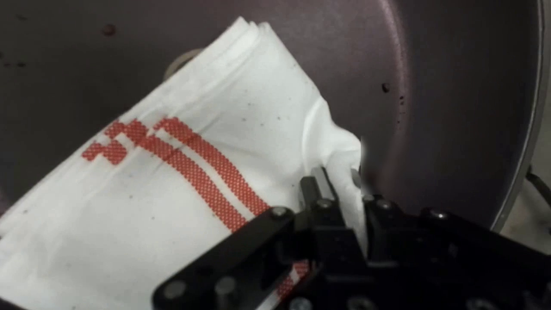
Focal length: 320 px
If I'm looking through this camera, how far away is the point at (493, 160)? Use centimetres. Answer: approximately 16.7 centimetres
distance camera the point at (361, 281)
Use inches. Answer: approximately 3.1 inches
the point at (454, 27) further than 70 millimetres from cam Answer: yes
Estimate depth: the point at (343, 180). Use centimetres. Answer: approximately 14.9 centimetres
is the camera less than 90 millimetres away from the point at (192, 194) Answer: no
